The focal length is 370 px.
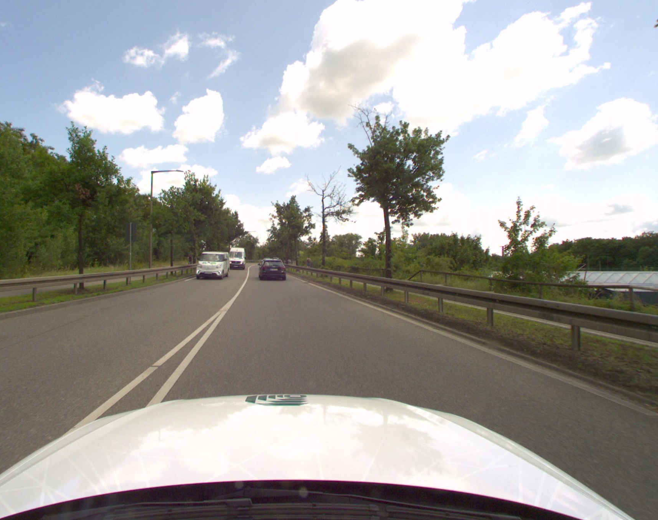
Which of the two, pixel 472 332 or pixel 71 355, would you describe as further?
pixel 472 332

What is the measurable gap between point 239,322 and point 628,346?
22.8ft

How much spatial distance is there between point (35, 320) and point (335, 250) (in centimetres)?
5079

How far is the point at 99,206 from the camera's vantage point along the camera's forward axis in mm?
13066

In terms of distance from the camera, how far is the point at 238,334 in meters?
7.07

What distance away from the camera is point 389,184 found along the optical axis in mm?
14928

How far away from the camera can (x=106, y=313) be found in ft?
30.7

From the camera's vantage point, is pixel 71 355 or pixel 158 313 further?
pixel 158 313

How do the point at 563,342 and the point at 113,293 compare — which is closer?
the point at 563,342

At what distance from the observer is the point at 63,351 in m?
5.54

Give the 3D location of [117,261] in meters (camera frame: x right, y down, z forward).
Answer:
(-16.74, 0.11, 27.32)

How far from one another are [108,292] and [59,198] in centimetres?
437

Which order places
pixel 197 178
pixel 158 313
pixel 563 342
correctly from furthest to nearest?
pixel 197 178, pixel 158 313, pixel 563 342

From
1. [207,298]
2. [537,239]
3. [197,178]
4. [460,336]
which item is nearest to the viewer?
[460,336]

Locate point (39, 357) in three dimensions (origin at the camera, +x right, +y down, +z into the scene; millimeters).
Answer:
(-4496, 1495, 5186)

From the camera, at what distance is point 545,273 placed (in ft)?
47.3

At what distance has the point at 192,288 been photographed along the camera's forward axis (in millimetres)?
17319

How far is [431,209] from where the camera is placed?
16284mm

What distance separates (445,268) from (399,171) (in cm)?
652

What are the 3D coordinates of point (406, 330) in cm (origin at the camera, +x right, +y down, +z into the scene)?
(153, 143, 809)

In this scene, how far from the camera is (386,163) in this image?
14.5 meters

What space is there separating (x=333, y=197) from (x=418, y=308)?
61.2 feet

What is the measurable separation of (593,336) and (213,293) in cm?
1173
